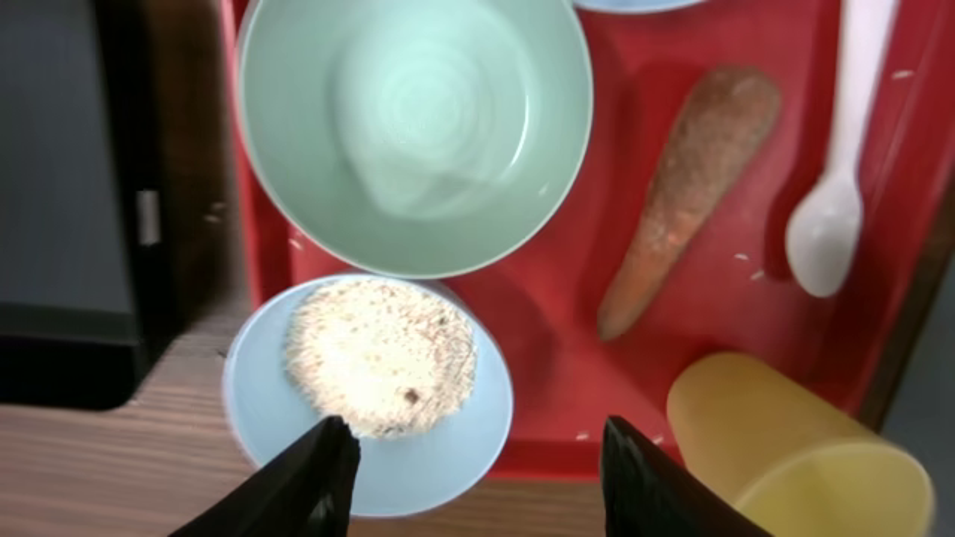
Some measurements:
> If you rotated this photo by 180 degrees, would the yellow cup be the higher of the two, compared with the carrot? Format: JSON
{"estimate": "yes"}
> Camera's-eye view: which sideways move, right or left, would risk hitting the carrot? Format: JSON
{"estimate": "right"}
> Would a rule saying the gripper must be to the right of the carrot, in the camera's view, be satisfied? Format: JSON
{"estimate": "no"}
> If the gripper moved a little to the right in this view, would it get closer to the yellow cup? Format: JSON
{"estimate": "yes"}
